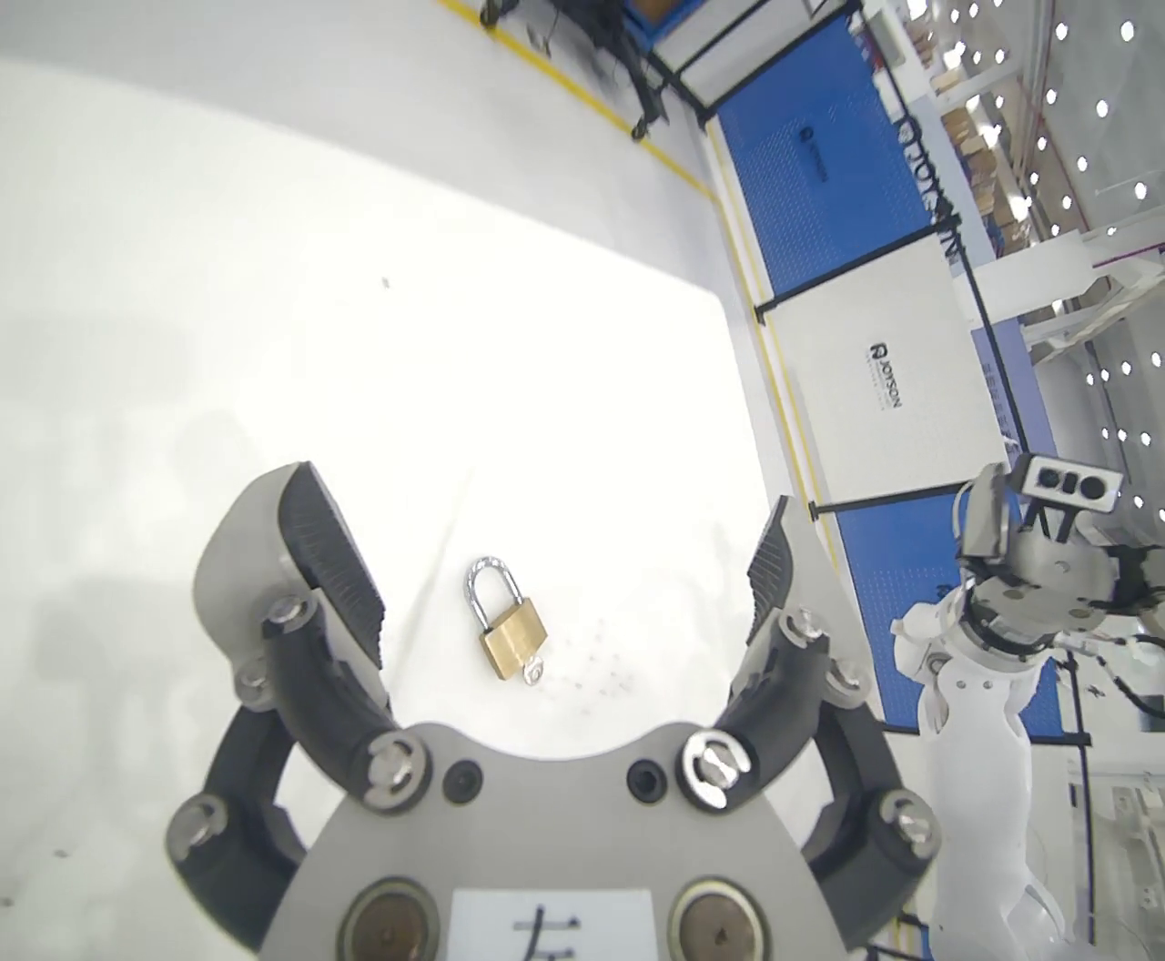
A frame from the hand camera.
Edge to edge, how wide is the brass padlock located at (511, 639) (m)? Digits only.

0.041

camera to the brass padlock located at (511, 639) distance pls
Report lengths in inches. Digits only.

11.4

